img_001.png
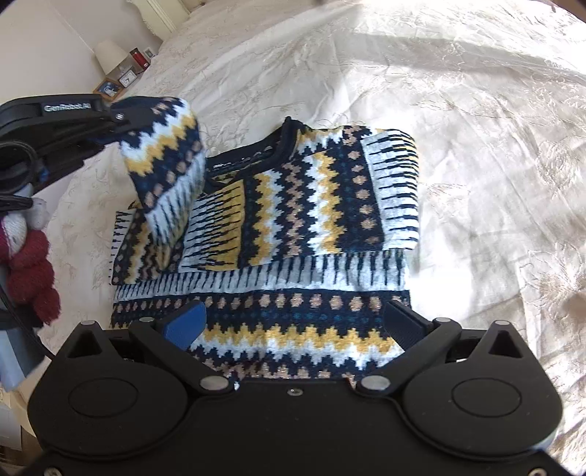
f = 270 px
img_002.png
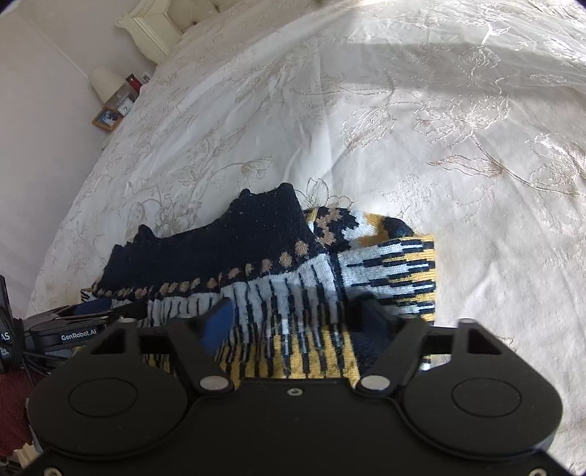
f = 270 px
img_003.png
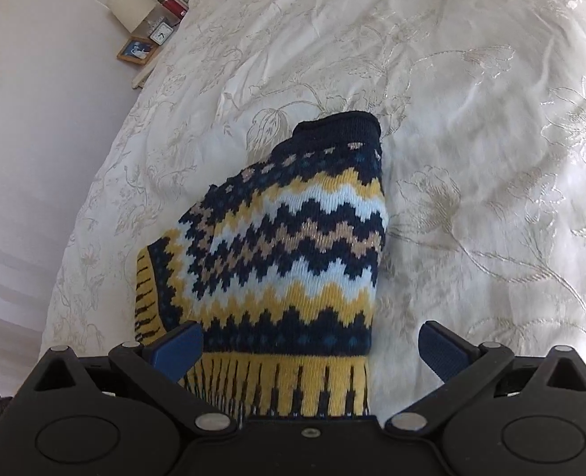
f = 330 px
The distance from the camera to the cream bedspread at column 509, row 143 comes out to 153 millimeters.
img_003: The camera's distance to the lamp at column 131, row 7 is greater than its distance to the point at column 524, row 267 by 1038 millimeters.
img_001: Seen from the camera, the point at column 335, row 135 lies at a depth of 293 millimeters.
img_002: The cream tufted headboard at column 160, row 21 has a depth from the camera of 991 millimeters.
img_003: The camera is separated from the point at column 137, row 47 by 1350 millimeters.
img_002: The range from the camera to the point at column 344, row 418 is 45 millimeters.
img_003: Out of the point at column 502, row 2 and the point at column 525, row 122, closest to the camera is the point at column 525, row 122.
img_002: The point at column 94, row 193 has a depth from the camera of 558 millimeters.
